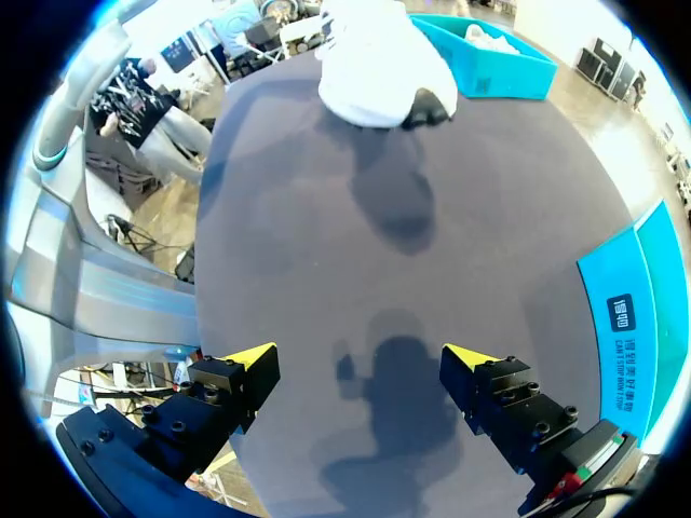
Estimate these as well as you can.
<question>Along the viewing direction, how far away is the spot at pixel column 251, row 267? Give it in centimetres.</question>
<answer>~32.8 centimetres</answer>
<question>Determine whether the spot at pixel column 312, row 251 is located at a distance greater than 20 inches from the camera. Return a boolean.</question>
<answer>False</answer>
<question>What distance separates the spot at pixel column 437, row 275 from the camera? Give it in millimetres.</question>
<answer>~283 millimetres</answer>
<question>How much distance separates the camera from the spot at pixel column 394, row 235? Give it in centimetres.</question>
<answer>~30.6 centimetres</answer>
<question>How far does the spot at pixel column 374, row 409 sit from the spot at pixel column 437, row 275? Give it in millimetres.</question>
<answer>~193 millimetres</answer>
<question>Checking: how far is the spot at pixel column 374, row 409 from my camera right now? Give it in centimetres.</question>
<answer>~24.7 centimetres</answer>
